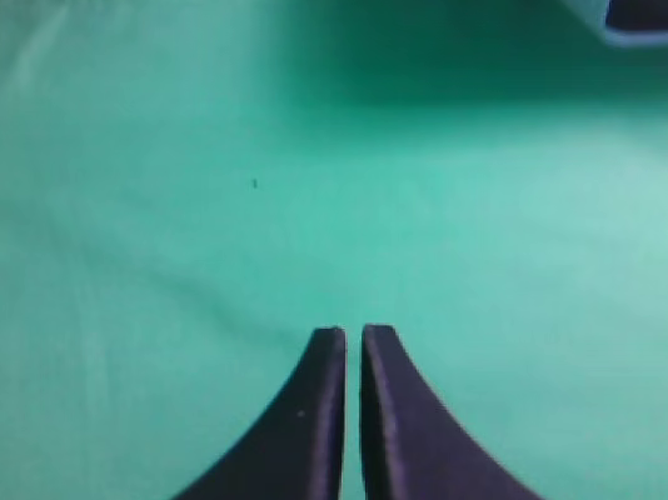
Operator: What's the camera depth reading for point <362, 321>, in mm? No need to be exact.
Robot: 313
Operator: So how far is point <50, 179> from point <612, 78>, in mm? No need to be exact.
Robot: 427
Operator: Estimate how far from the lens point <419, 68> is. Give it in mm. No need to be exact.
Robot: 507
